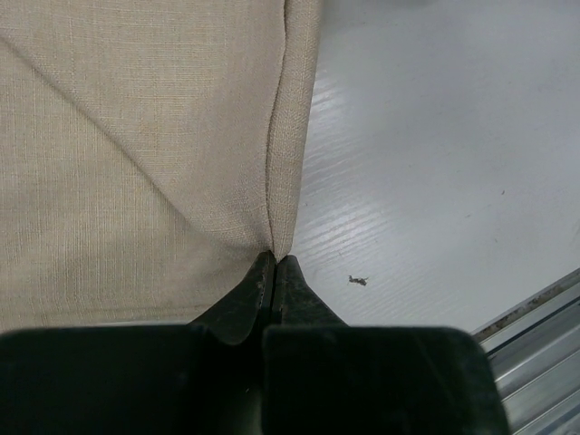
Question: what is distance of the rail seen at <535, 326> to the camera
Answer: 25.0 centimetres

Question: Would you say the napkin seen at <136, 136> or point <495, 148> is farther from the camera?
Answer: point <495, 148>

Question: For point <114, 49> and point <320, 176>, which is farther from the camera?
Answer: point <320, 176>

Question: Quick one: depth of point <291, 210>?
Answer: 17.4 centimetres

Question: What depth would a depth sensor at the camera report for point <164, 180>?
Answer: 16.7 centimetres

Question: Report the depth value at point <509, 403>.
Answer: 25.1 centimetres

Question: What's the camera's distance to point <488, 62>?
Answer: 22.2 centimetres

